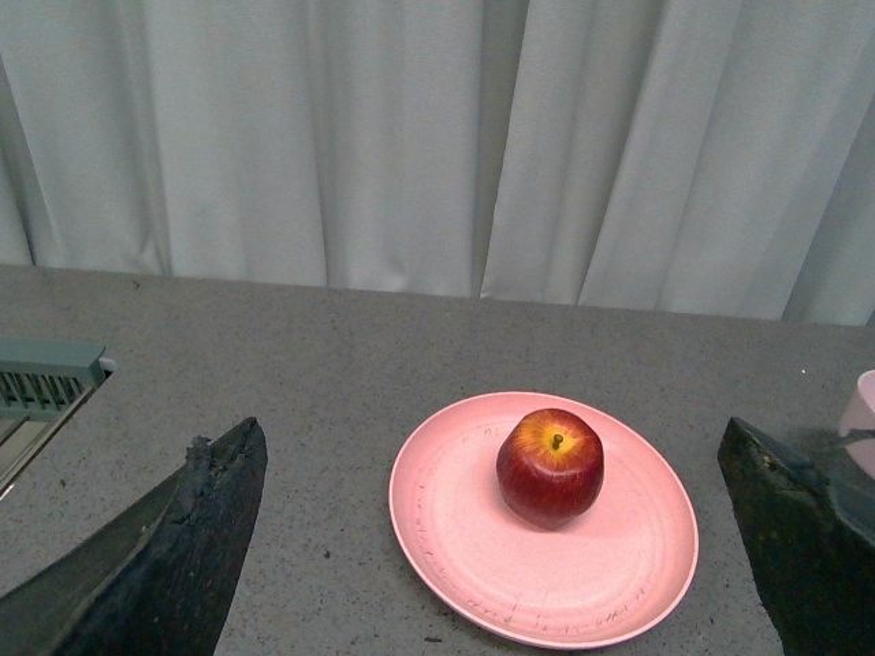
Reading the photo left to right like a line of English text, do you come to the plate @ x=588, y=584 after or before the photo's centre? Format: JSON -> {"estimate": "after"}
Dragging the plate @ x=588, y=584 to the left in the image: toward the centre or away from the centre? Format: JSON -> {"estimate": "toward the centre"}
